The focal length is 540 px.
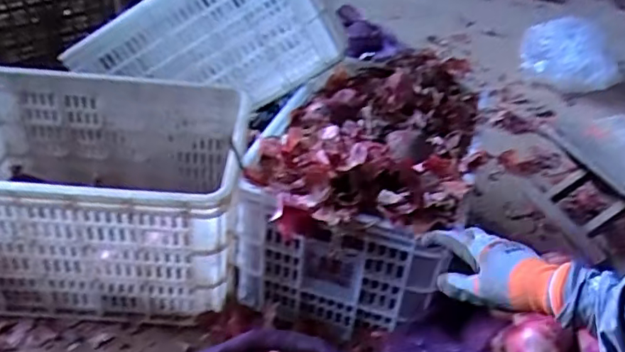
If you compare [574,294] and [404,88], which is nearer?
[574,294]

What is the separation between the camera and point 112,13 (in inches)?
59.52

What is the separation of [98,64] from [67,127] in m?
0.148

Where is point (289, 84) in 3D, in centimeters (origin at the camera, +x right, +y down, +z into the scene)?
(-4.8, -19.0, 110.6)

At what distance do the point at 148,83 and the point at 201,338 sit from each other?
513 mm

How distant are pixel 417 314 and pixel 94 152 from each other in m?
0.764

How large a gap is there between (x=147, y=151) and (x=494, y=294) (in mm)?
851

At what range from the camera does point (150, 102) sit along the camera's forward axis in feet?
3.711

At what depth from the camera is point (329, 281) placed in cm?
90.0

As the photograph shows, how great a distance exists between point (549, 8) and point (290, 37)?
3.843ft

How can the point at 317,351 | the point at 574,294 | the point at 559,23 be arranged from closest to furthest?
the point at 574,294 < the point at 317,351 < the point at 559,23

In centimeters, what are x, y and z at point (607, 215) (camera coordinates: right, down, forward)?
(64.2, 8.6, 116.5)

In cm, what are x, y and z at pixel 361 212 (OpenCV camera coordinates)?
(6.8, 5.1, 75.3)

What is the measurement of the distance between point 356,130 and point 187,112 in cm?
40.5

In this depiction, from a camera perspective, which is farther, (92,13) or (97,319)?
(92,13)

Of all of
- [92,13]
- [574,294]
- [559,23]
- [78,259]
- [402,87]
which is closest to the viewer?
[574,294]

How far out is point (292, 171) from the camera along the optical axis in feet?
2.697

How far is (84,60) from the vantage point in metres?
1.129

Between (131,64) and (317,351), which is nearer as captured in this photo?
(317,351)

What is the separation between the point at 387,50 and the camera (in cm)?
169.1

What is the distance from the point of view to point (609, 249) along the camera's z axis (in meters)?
1.193

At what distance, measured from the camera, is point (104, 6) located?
4.895 feet

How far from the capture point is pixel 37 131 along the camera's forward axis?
114.2cm
